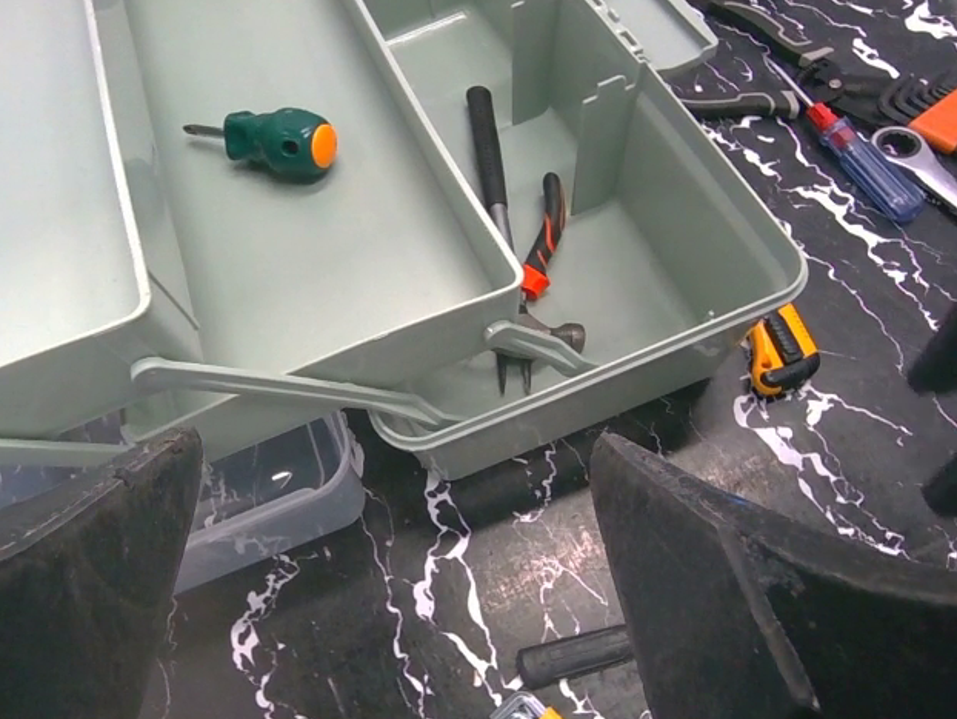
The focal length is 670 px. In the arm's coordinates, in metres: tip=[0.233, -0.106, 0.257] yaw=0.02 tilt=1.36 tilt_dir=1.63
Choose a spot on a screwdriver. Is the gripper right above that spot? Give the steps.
Screwdriver: pixel (893, 191)
Spot straight below the gripper: (474, 605)
Offset right in the image ~ 0.280 m
Offset up in the image ~ 0.239 m
Image right, in the arm's axes = (cos(yaw), sin(yaw)) = (cos(0.02), sin(0.02)) = (1.000, 0.020)
Image up, in the arm's axes = (-sin(yaw), cos(yaw)) = (-0.020, 1.000)
Move = offset right * image right + offset up * image up = 0.280 * (1.000, 0.020) + 0.239 * (-0.020, 1.000) = (0.275, 0.245) m
Goal = tip + move = (0.233, -0.106) + (0.275, 0.245) = (0.508, 0.139) m
Distance to move = sqrt(0.275**2 + 0.245**2) = 0.368 m
Lined up (within 0.02 m)? 0.368 >= 0.02, so no
